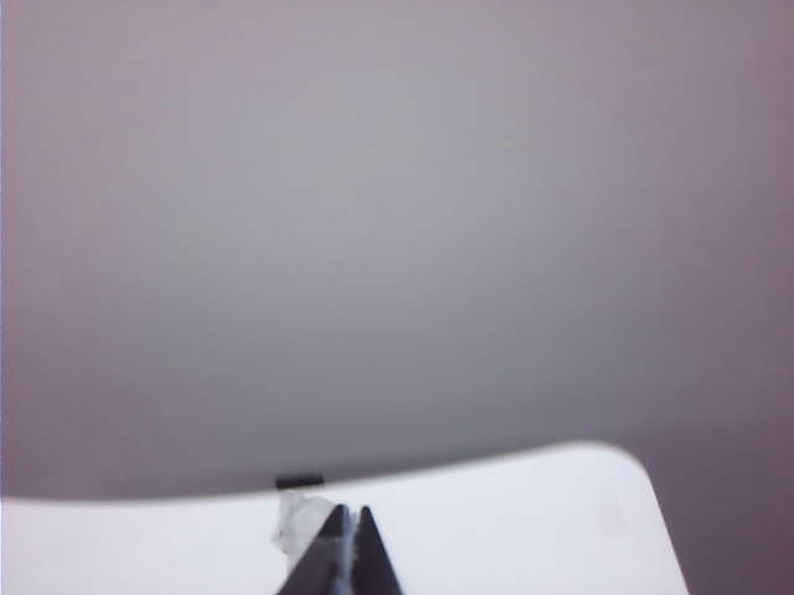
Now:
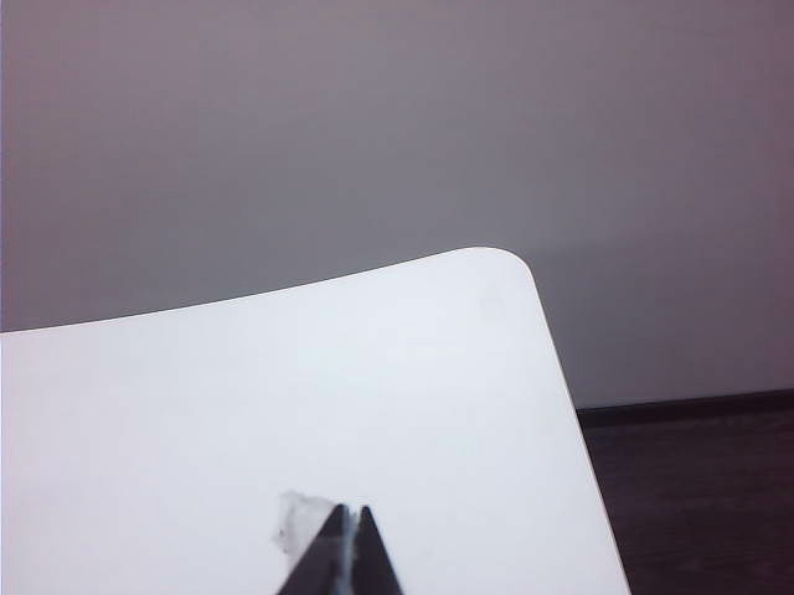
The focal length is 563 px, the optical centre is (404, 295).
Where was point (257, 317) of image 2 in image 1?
[374, 493]
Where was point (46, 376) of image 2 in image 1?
[181, 537]
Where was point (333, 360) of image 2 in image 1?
[448, 549]
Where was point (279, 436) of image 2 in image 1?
out of view
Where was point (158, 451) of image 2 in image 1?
out of view
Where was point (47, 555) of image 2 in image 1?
out of view
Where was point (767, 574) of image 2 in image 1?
out of view
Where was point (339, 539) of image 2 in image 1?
on the gripper
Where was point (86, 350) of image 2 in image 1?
[217, 513]
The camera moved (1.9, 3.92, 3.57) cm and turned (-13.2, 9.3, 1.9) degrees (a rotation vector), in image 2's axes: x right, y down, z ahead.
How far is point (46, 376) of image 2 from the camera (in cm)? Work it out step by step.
In image 1: (181, 537)
Lens distortion: small
Without the rotation = (181, 537) rotated by (13.2, -9.3, -1.9) degrees = (94, 416)
Parallax in x = 94 - 46 = 48 px
Pixels from centre = 94 - 404 = -310 px
Depth = (focal length * move right - pixels from centre * move ahead) / parallax = (563 * 1.9 - (-310) * 3.57) / 48 = (1069.7 - (-1106.7)) / 48 = 2176.4 / 48 = 45.3 cm
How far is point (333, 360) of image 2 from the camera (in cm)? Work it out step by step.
In image 1: (448, 549)
Lens distortion: small
Without the rotation = (448, 549) rotated by (13.2, -9.3, -1.9) degrees = (362, 405)
Parallax in y = 405 - 360 = 45 px
Pixels from centre = 405 - 295 = 110 px
Depth = (focal length * move down - pixels from centre * move ahead) / parallax = (563 * 3.92 - 110 * 3.57) / 45 = (2206.96 - 392.7) / 45 = 1814.26 / 45 = 40.3 cm
